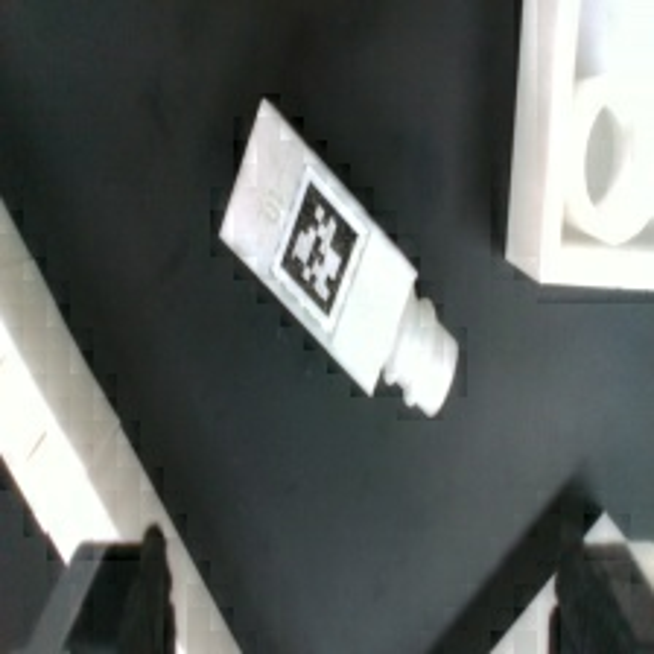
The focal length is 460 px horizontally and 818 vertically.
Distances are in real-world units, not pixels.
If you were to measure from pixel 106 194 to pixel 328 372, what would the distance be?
98 mm

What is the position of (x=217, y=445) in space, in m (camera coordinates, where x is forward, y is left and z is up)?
(0.199, 0.049, -0.030)

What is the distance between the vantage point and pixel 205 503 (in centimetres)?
20.2

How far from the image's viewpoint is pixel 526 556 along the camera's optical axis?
21.0 centimetres

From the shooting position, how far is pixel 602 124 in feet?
0.598

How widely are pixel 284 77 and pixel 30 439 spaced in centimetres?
11.8

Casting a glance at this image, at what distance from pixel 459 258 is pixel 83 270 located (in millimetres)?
154

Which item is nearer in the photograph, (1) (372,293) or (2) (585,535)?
(1) (372,293)

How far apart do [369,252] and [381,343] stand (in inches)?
0.74

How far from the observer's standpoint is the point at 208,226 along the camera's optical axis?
0.615 feet

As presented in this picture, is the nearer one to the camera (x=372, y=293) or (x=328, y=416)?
(x=372, y=293)

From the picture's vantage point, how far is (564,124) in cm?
15.6

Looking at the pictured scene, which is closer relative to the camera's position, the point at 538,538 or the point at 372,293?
the point at 372,293

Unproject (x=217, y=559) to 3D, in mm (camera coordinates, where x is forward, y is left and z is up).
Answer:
(206, 51, -59)

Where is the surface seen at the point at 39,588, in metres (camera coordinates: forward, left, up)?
(0.204, 0.129, -0.066)

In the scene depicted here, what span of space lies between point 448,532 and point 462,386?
0.126 feet

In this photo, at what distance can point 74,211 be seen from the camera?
0.607 feet

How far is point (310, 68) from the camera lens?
0.595 feet

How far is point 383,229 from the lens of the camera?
0.623 feet

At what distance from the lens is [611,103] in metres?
0.176
